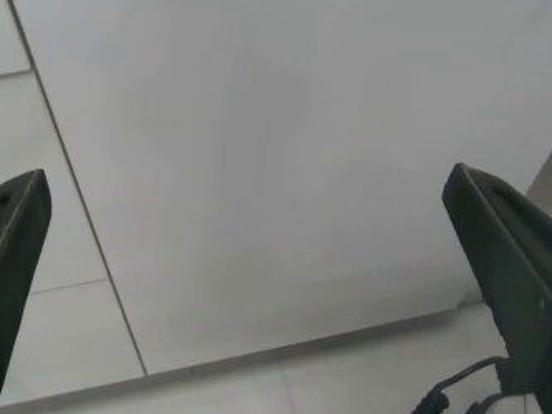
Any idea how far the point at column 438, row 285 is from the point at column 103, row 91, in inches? 19.2 inches.
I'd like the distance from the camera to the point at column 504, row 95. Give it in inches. 16.6 inches.
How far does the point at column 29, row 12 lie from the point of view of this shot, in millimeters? 254 millimeters.
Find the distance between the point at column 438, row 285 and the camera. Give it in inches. 26.1 inches.
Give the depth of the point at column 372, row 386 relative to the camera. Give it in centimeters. 73.8 centimeters.
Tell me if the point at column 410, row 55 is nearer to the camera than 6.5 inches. No.
